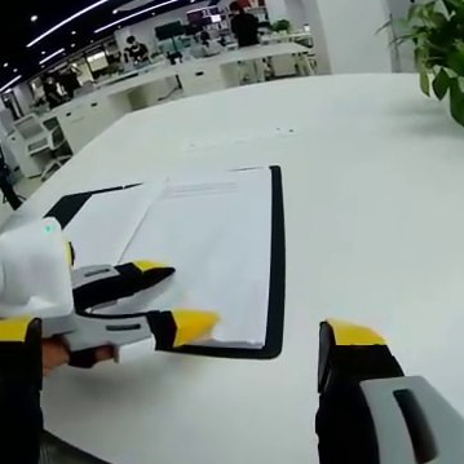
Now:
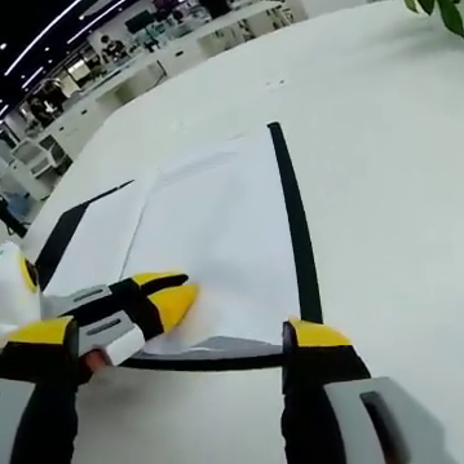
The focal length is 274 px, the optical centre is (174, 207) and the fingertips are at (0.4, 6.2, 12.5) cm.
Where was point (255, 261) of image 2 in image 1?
[237, 277]
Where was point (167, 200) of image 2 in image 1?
[169, 210]
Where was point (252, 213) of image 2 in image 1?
[242, 239]
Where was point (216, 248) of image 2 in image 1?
[207, 260]
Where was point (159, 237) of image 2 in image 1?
[159, 240]
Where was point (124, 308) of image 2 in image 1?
[129, 294]
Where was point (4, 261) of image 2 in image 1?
[52, 238]
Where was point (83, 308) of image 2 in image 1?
[92, 281]
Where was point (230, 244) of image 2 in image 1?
[220, 261]
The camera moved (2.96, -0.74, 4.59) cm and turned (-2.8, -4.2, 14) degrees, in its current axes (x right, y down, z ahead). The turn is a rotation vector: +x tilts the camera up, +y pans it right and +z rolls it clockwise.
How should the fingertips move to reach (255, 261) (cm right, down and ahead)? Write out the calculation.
In image 1: (237, 277)
Lens distortion: small
Without the rotation = (237, 277) rotated by (2.8, 4.2, -14) degrees = (271, 244)
Parallax in y = 244 - 261 = -17 px
Pixels from centre = 244 - 207 = 37 px
Depth = (focal length × move down - pixels from centre × move ahead) / parallax = (274 × (-0.74) - 37 × 4.59) / (-17) = (-202.76 - 169.83) / (-17) = -372.59 / (-17) = 21.9 cm
Right of the camera ≈ 6.8 cm
Down from the camera ≈ 4.6 cm
From the fingertips = (right, down, depth) - fingertips = (6.8, 4.6, 21.9) - (0.4, 6.2, 12.5) = (6.4, -1.6, 9.4) cm
Between the fingers? no
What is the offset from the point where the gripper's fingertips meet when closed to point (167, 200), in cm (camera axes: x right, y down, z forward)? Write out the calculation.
In image 1: (169, 210)
Lens distortion: small
Without the rotation = (169, 210) rotated by (2.8, 4.2, -14) degrees = (188, 195)
Parallax in x = 188 - 167 = 21 px
Pixels from centre = 188 - 174 = 14 px
Depth = (focal length × move right - pixels from centre × move ahead) / parallax = (274 × 2.96 - 14 × 4.59) / 21 = (811.04 - 64.26) / 21 = 746.78 / 21 = 35.6 cm
Right of the camera = (x - centre x) × depth / focal length = (167 - 174) × 35.6 / 274 = -0.9 cm
Down from the camera = (y - centre y) × depth / focal length = (200 - 207) × 35.6 / 274 = -0.9 cm
From the fingertips = (right, down, depth) - fingertips = (-0.9, -0.9, 35.6) - (0.4, 6.2, 12.5) = (-1.3, -7.1, 23.1) cm
Between the fingers? no
